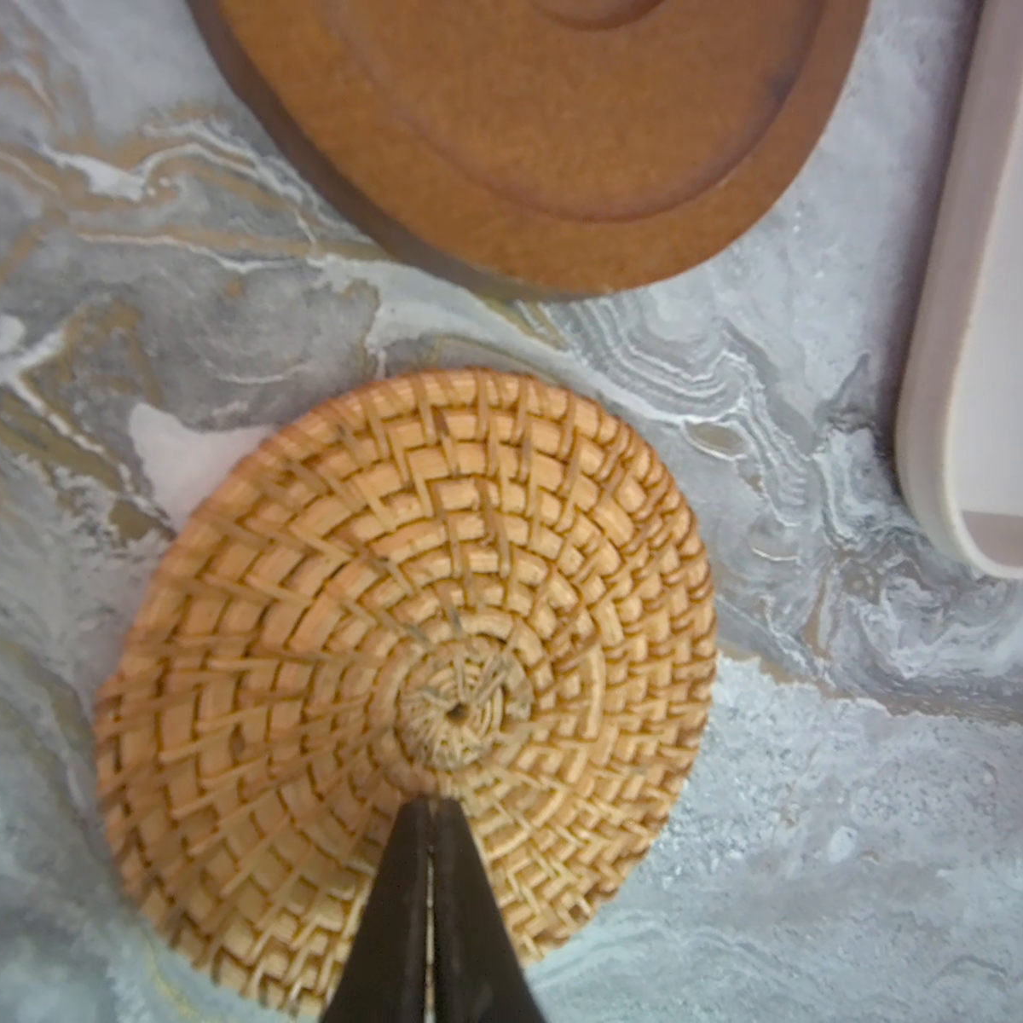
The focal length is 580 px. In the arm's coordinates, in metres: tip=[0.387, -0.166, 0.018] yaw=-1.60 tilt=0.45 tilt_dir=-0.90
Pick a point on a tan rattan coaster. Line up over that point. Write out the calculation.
Tan rattan coaster: pixel (429, 612)
Where the gripper would land: (410, 799)
Offset right in the picture ≈ 0.002 m
Offset up in the picture ≈ 0.035 m
Picture right, in the arm's axes = (cos(yaw), sin(yaw)) = (cos(-1.60), sin(-1.60)) = (-0.029, -1.000)
Picture up, in the arm's axes = (-sin(yaw), cos(yaw)) = (1.000, -0.029)
Move = offset right · picture right + offset up · picture up = 0.002 · (-0.029, -1.000) + 0.035 · (1.000, -0.029) = (0.035, -0.003) m
New position = tip + move = (0.387, -0.166) + (0.035, -0.003) = (0.422, -0.169) m
Distance to move = √(0.035² + (-0.003)²) = 0.035 m
Lined up before the move (within 0.02 m)? 0.035 ≥ 0.02, so no
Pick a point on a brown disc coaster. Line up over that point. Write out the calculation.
Brown disc coaster: pixel (553, 147)
Where the gripper would land: (410, 799)
Offset right in the picture ≈ 0.020 m
Offset up in the picture ≈ 0.099 m
Picture right, in the arm's axes = (cos(yaw), sin(yaw)) = (cos(-1.60), sin(-1.60)) = (-0.029, -1.000)
Picture up, in the arm's axes = (-sin(yaw), cos(yaw)) = (1.000, -0.029)
Move = offset right · picture right + offset up · picture up = 0.020 · (-0.029, -1.000) + 0.099 · (1.000, -0.029) = (0.098, -0.023) m
New position = tip + move = (0.387, -0.166) + (0.098, -0.023) = (0.485, -0.189) m
Distance to move = √(0.098² + (-0.023)²) = 0.101 m
Lined up before the move (within 0.02 m)? 0.101 ≥ 0.02, so no
